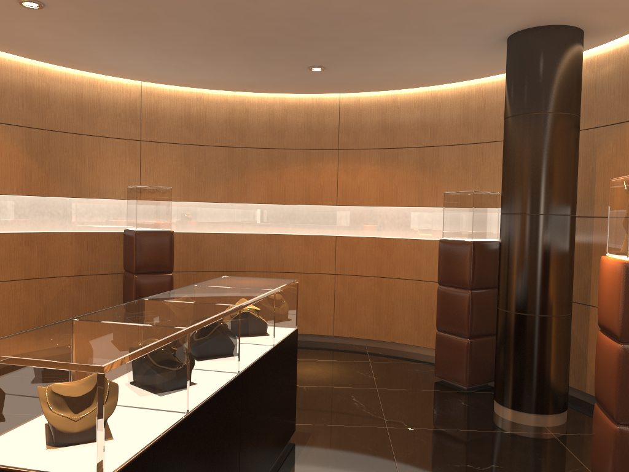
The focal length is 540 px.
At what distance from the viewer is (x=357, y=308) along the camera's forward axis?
7.22 m

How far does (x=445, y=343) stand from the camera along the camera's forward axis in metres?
5.66

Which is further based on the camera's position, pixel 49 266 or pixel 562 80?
pixel 49 266

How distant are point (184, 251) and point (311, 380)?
2584 mm

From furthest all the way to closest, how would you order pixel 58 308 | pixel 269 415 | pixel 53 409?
pixel 58 308 > pixel 269 415 > pixel 53 409

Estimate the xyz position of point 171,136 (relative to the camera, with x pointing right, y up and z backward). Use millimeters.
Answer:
(-1839, 1277, -7014)

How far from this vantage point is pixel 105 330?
2232 mm

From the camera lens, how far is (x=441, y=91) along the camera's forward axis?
662 centimetres

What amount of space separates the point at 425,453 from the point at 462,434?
53cm

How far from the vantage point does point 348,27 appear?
460 cm

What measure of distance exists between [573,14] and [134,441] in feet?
13.9

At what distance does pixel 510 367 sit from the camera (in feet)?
15.3

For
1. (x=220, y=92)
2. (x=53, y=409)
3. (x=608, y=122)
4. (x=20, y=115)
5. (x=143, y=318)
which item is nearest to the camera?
(x=53, y=409)

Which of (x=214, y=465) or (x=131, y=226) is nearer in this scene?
(x=214, y=465)

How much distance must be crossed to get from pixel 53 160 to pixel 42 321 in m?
1.83

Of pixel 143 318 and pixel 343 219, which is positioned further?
pixel 343 219

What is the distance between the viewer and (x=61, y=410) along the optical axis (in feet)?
5.80

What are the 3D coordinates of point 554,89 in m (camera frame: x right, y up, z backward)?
(1.96, 1.20, -4.44)

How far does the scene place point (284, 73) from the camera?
6161 millimetres

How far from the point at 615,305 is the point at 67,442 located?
3.00 meters

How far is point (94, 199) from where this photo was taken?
6.54 metres

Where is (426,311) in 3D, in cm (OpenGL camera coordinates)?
(140, -94, -678)

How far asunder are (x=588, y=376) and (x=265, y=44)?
14.3ft
